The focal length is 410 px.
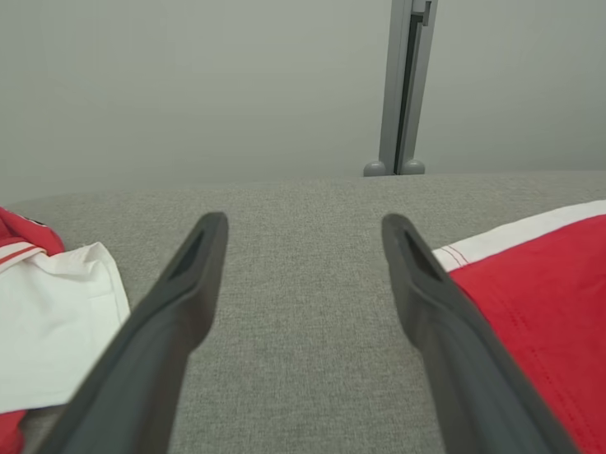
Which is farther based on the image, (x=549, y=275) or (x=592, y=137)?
(x=592, y=137)

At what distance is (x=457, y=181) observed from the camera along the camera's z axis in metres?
0.41

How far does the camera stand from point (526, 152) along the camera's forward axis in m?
0.70

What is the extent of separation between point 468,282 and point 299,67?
1.612 ft

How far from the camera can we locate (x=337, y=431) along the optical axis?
20.2 cm

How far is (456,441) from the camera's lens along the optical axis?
0.212ft

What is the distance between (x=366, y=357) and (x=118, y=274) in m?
0.19

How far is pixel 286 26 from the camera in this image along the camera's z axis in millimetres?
574

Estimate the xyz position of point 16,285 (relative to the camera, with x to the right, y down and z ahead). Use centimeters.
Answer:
(-18.4, 3.8, 26.2)

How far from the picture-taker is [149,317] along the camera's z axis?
2.85 inches

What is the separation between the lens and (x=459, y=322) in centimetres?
7.2

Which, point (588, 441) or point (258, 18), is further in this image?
point (258, 18)

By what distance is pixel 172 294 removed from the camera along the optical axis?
0.08 m

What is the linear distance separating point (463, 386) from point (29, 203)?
49.7cm

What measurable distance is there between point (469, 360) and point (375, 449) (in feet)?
0.50

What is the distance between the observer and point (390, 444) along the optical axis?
19.5 cm

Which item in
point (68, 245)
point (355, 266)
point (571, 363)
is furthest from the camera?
point (68, 245)

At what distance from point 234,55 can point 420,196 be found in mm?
384

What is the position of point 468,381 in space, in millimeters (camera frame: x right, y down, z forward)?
(26, 24, 64)

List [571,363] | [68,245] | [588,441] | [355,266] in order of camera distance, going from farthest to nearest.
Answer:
[68,245] > [355,266] > [571,363] > [588,441]

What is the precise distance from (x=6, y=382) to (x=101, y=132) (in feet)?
1.77

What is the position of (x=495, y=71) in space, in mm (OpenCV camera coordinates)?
(308, -249, 617)

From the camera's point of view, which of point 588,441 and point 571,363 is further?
point 571,363
